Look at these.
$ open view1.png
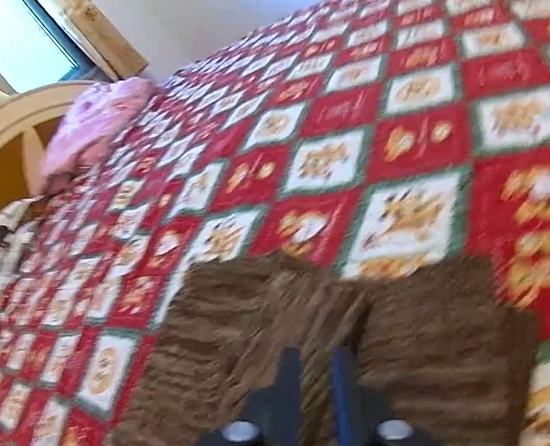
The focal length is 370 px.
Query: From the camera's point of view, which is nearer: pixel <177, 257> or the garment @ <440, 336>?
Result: the garment @ <440, 336>
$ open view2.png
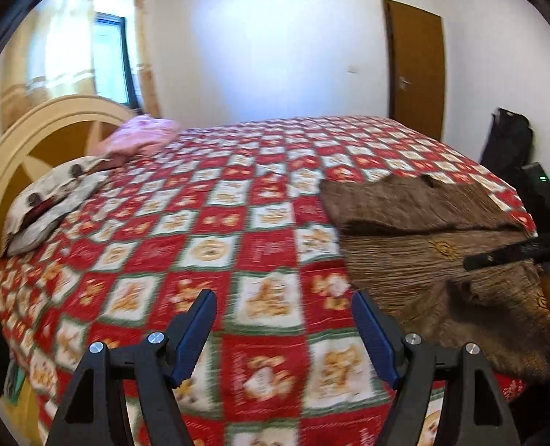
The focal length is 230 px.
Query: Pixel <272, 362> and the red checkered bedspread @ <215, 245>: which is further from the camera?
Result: the red checkered bedspread @ <215, 245>
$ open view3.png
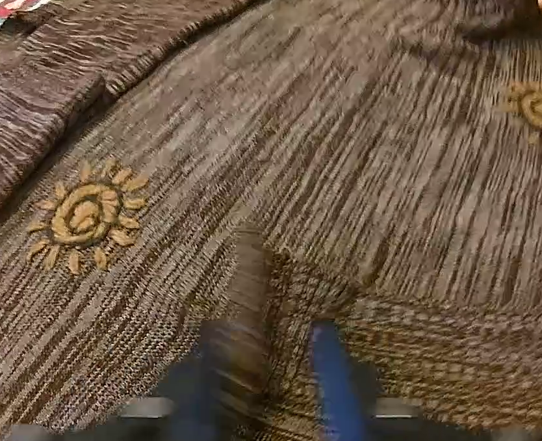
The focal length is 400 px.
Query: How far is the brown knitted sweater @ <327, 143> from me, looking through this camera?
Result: 16.4 centimeters
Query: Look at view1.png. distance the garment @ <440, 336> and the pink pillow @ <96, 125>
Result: 148.4 centimeters
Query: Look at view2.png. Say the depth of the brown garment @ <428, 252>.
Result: 27.5 centimeters
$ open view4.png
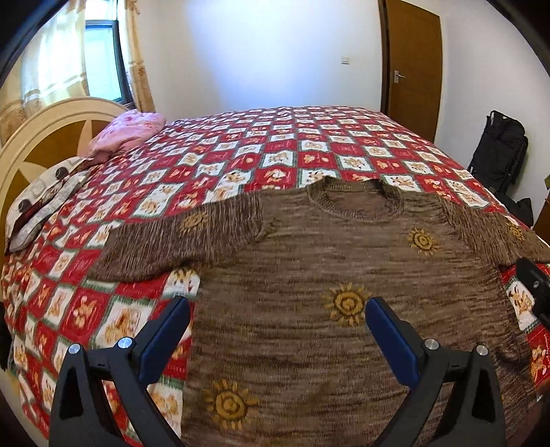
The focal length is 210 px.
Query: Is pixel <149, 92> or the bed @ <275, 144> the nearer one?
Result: the bed @ <275, 144>
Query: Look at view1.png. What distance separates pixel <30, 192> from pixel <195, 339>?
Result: 160.9 centimeters
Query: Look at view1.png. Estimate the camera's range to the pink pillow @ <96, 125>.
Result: 132.4 centimeters
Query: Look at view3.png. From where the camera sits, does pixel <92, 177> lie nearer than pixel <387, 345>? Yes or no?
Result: no
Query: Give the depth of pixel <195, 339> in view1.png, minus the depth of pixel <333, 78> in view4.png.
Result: -151.7 centimeters
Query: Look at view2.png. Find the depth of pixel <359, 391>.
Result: 14.8 centimeters
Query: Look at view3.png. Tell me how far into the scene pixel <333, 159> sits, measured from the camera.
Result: 15.9 centimeters
